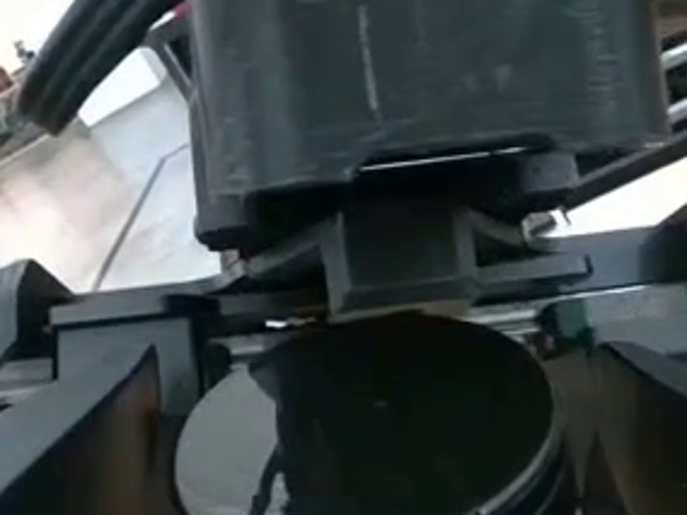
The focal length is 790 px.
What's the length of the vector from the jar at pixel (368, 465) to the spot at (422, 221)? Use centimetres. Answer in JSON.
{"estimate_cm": 4.1}
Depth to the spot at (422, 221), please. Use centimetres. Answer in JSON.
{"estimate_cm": 11.6}
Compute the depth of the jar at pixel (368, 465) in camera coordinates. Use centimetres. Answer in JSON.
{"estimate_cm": 8.8}
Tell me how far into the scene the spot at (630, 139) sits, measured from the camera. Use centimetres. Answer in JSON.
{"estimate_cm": 7.8}
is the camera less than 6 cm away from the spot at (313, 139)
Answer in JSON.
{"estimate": false}
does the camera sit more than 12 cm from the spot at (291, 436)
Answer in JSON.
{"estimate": false}
